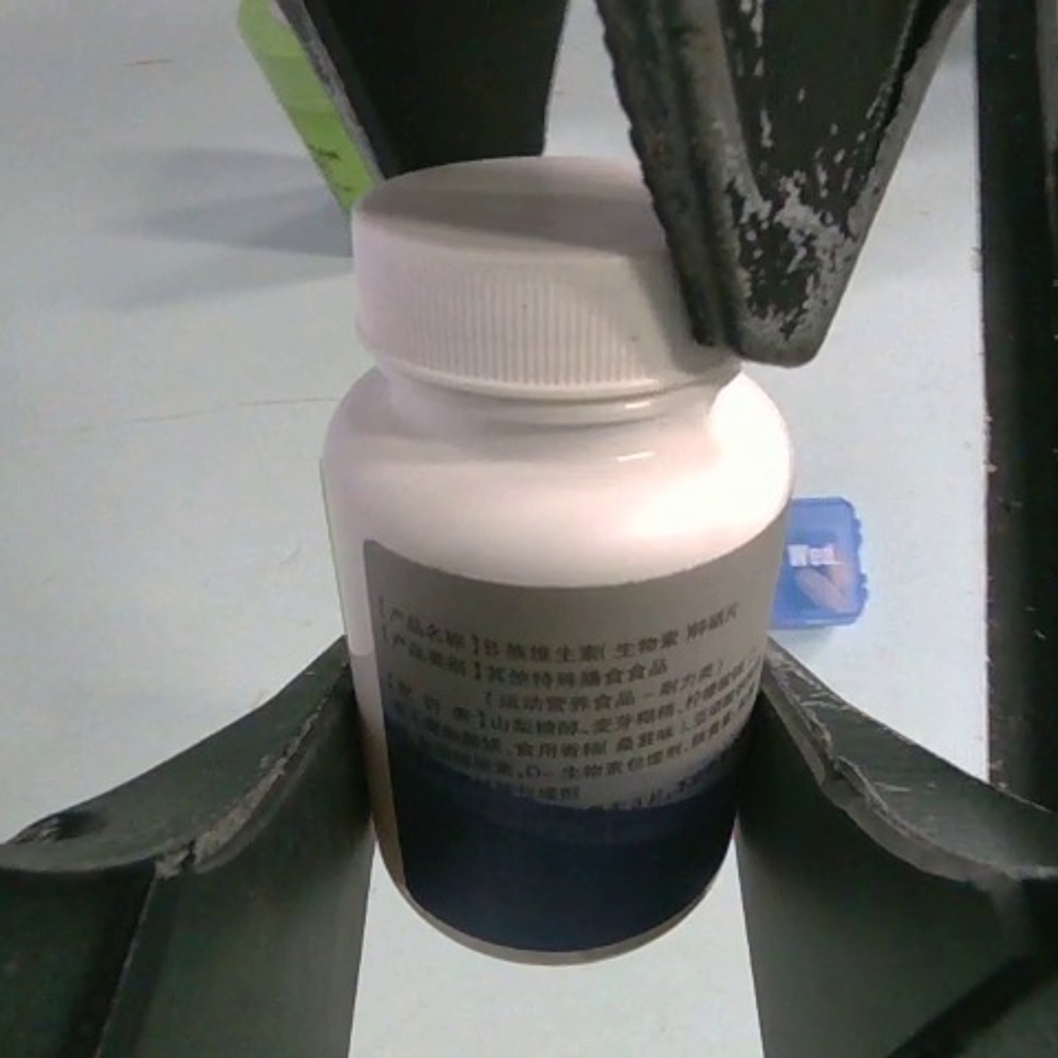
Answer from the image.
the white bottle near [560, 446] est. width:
4.5 centimetres
